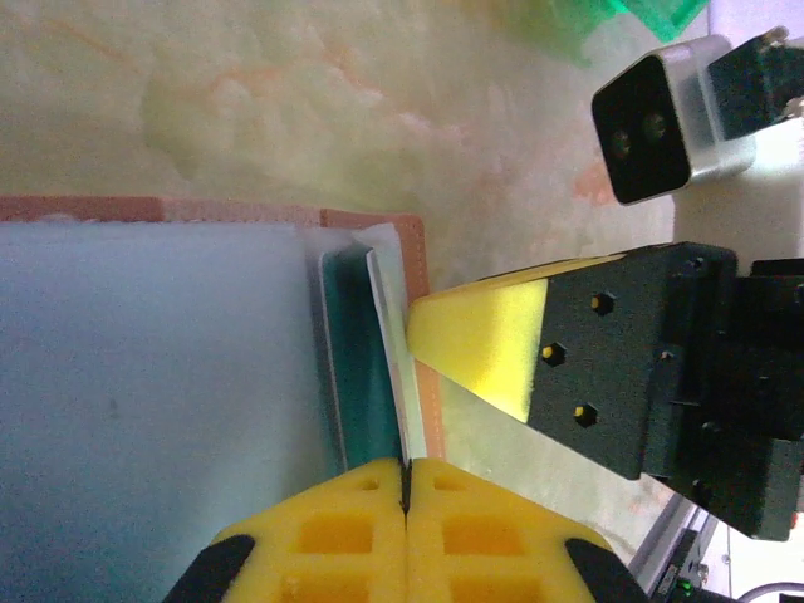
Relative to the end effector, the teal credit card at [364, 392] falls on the left.
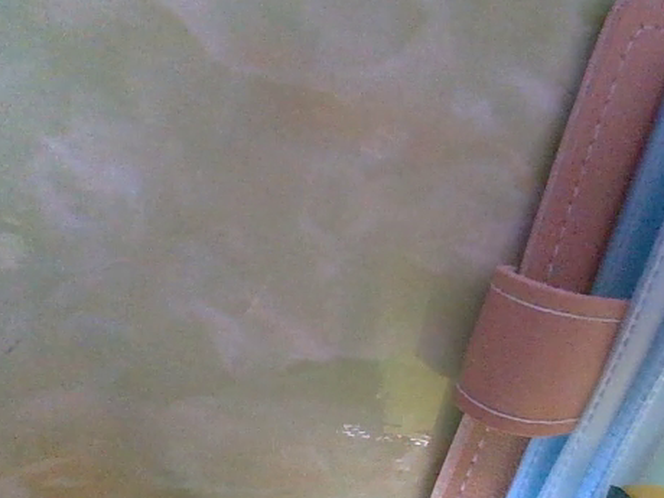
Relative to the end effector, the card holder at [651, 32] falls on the right.
